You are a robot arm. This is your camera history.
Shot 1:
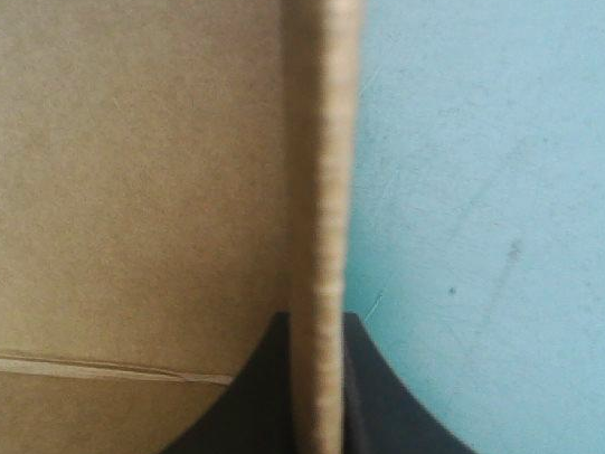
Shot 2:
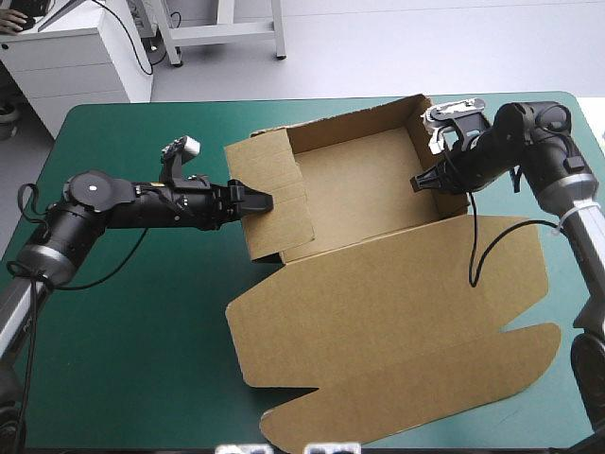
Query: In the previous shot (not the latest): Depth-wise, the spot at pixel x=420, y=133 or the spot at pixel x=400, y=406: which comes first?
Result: That's the spot at pixel x=400, y=406.
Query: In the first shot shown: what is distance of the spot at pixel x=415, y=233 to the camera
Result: 11.3 inches or so.
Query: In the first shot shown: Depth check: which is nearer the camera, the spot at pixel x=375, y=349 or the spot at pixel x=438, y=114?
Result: That's the spot at pixel x=375, y=349.
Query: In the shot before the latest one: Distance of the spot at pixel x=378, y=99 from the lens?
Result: 11.4 inches.
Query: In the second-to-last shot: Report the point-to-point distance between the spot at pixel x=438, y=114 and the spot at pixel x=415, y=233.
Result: About 2.5 inches.
